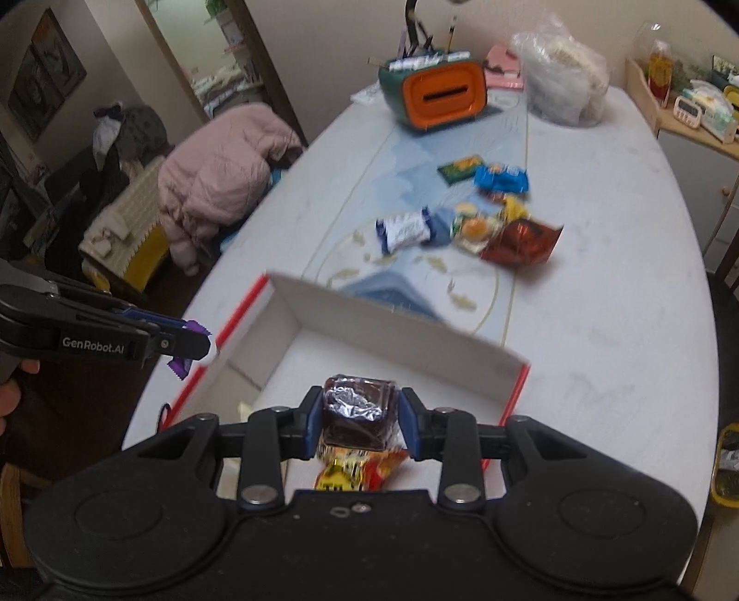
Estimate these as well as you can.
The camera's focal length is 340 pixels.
Operator: Work out how far the surface at <642, 186> is from the camera's viewpoint. Spell it out.
Robot: forty-two centimetres
Operator: Identify whichever of the surface at <178, 548> and the surface at <567, 292> lies farther from the camera.
Robot: the surface at <567, 292>
Operator: Determine whether the surface at <450, 178> is positioned at a distance of less than 20 centimetres from the camera. True or false?
Robot: false
Operator: Which is the more faraway one, the surface at <542, 401> or the surface at <166, 119>?
Robot: the surface at <166, 119>
Operator: What's the 3D distance the surface at <178, 548> to the surface at <542, 401>? Spell it out.
Robot: thirty-five centimetres
Operator: Length of the straight line joining the surface at <166, 119> and the surface at <450, 178>? Spell it out.
Robot: one hundred ninety-eight centimetres
Operator: How far back from the lens is the surface at <233, 216>? Spell it out.
Robot: one hundred five centimetres
